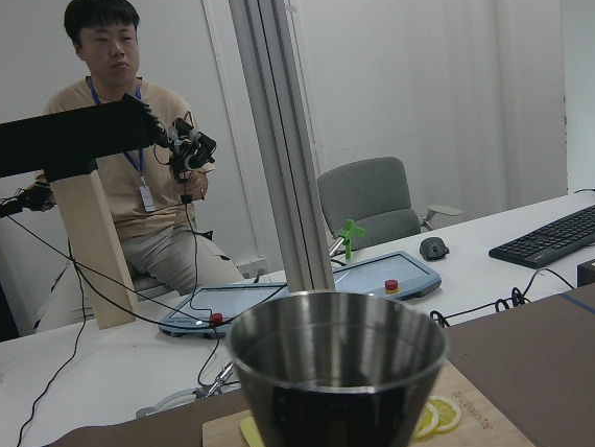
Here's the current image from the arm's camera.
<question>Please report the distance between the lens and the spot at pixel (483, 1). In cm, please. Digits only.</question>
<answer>235.2</answer>
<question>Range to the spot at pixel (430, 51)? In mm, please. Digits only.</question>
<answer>2691</answer>
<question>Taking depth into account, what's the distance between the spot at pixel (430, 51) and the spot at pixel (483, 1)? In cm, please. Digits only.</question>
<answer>39.5</answer>
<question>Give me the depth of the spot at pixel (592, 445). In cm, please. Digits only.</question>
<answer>48.4</answer>
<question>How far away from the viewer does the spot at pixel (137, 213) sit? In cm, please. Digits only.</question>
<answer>161.3</answer>
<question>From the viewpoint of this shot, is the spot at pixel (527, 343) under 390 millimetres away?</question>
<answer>No.</answer>
